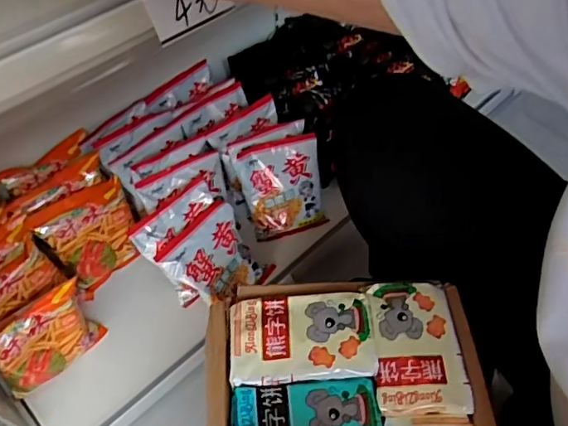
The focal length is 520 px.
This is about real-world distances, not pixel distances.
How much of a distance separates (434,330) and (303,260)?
1.239ft

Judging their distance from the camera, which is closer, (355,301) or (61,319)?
(355,301)

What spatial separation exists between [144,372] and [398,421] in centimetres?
45.2

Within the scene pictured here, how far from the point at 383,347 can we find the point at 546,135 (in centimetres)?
26.3

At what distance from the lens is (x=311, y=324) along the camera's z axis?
50.4 centimetres

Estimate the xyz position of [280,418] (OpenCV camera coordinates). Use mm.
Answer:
(-3, 182, 460)

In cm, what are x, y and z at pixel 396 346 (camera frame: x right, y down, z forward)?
(10.7, 12.7, 49.2)

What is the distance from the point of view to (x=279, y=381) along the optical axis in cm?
47.9

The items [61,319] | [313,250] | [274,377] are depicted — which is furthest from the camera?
[313,250]

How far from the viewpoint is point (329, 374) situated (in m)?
0.48

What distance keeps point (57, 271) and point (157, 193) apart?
0.17m

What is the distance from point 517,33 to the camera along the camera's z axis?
262 mm

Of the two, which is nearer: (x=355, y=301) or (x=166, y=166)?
(x=355, y=301)

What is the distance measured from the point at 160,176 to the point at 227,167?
0.12 metres

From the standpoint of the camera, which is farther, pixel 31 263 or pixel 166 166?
pixel 166 166

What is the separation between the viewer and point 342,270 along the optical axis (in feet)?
2.91

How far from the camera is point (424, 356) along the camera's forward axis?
487mm

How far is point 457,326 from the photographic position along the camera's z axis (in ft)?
1.68

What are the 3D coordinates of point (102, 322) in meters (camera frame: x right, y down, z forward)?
(-0.269, 0.163, 0.786)

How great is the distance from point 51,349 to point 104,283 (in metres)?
0.14

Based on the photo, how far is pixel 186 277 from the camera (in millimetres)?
716

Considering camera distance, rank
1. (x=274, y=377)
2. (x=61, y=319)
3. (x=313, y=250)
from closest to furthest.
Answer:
(x=274, y=377) → (x=61, y=319) → (x=313, y=250)

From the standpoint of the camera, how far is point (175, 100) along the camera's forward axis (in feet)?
2.93
